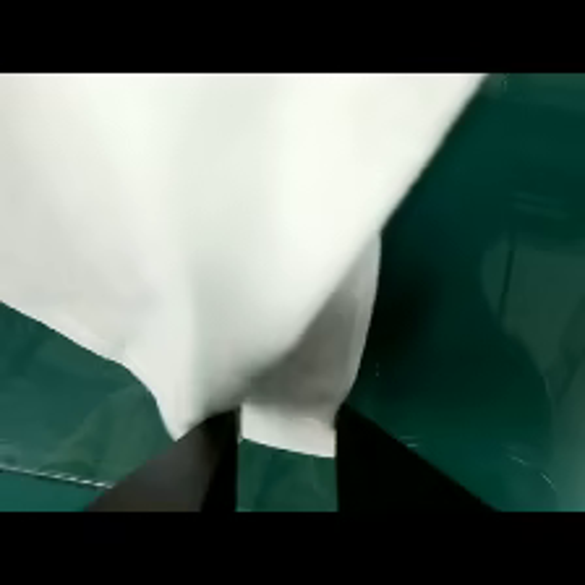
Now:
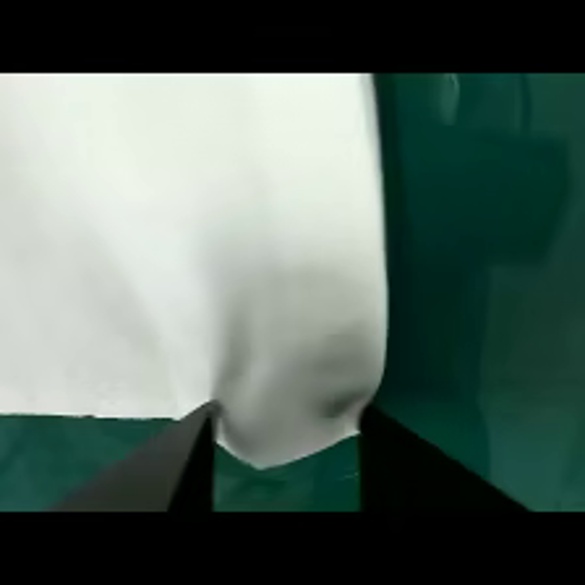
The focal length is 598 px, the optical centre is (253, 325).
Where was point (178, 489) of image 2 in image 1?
on the gripper
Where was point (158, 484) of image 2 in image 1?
on the gripper
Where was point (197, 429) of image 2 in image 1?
on the gripper
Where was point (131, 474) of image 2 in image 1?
on the gripper
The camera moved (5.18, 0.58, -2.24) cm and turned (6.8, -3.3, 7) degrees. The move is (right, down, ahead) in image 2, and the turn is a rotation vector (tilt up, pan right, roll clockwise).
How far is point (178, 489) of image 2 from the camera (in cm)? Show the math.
Same point in image 1: it moves with the camera, so can't triangulate
Estimated depth ≈ 11.6 cm
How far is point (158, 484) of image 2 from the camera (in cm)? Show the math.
Same point in image 1: it moves with the camera, so can't triangulate
Estimated depth ≈ 11.2 cm
